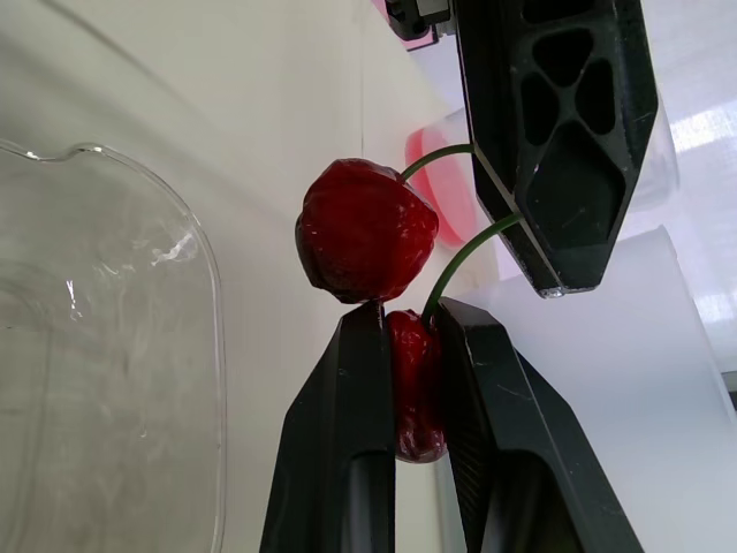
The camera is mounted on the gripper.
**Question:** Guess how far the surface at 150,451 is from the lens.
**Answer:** Approximately 18.9 centimetres

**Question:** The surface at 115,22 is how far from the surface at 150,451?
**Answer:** Approximately 22.0 centimetres

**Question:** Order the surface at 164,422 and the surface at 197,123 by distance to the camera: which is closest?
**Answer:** The surface at 164,422

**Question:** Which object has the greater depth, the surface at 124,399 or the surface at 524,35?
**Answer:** The surface at 124,399

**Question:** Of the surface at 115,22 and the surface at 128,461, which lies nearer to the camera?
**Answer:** The surface at 128,461

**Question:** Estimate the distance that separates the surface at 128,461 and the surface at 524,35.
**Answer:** Approximately 20.0 centimetres

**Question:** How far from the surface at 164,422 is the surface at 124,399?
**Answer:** Approximately 2.0 centimetres

